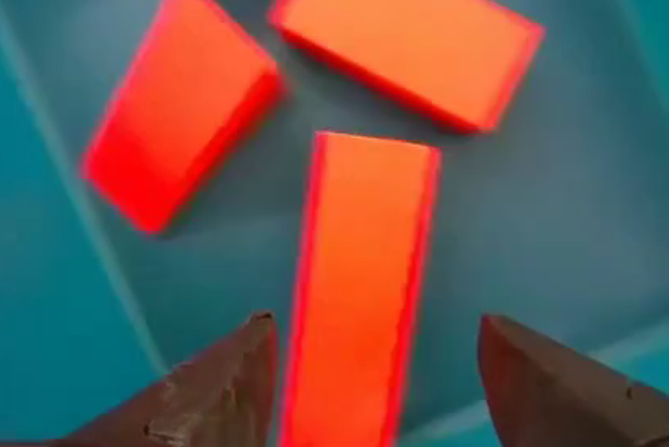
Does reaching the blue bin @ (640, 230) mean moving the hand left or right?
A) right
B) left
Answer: A
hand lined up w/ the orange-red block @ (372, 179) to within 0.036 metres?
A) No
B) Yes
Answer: B
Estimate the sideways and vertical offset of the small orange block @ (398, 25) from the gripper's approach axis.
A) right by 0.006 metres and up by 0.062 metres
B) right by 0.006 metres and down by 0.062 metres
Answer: A
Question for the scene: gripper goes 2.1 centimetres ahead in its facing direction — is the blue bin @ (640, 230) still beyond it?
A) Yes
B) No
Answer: A
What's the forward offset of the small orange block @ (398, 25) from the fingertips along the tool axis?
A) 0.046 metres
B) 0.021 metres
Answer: A
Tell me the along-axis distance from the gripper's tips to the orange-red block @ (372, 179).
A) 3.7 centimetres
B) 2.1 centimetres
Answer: A
